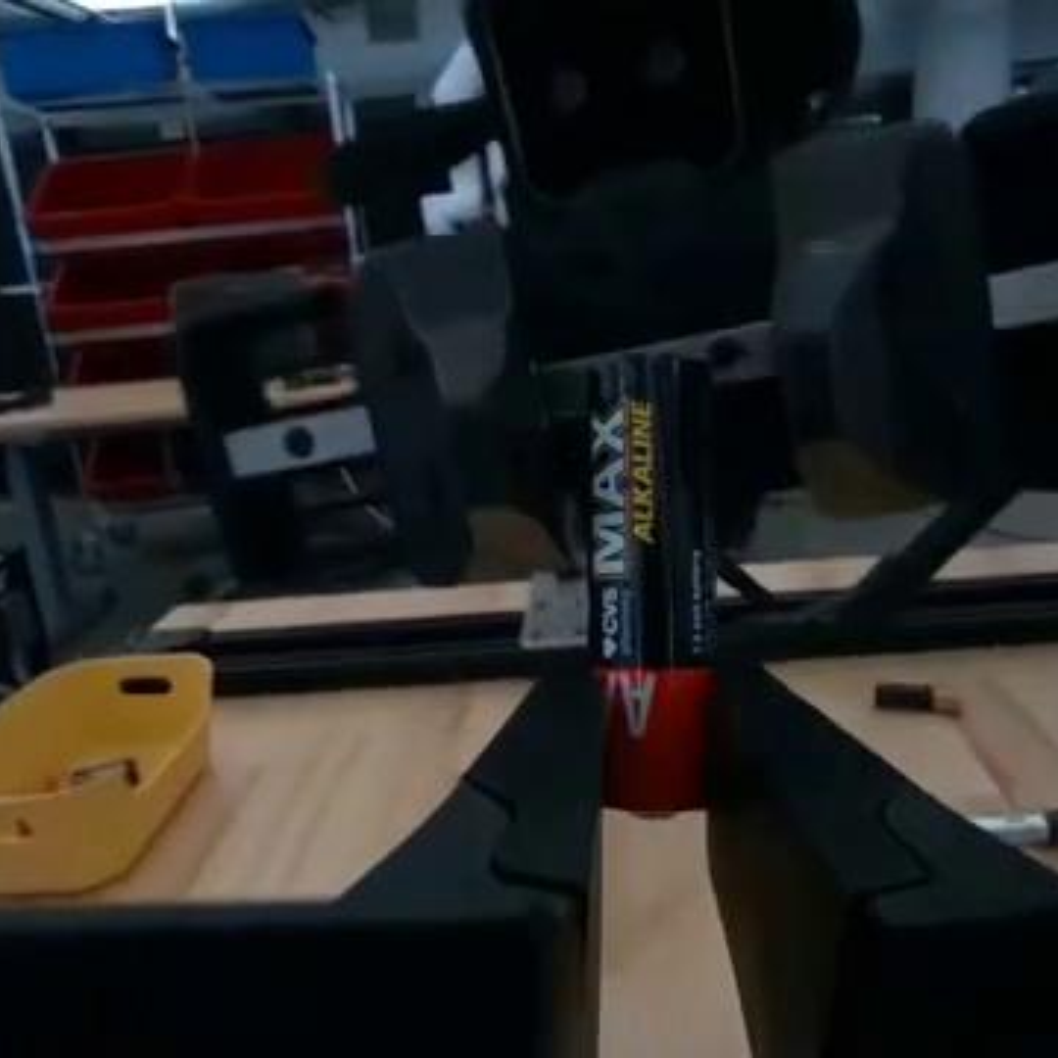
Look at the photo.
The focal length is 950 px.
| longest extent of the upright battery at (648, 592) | 0.05 m. |
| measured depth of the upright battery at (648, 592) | 0.10 m. |
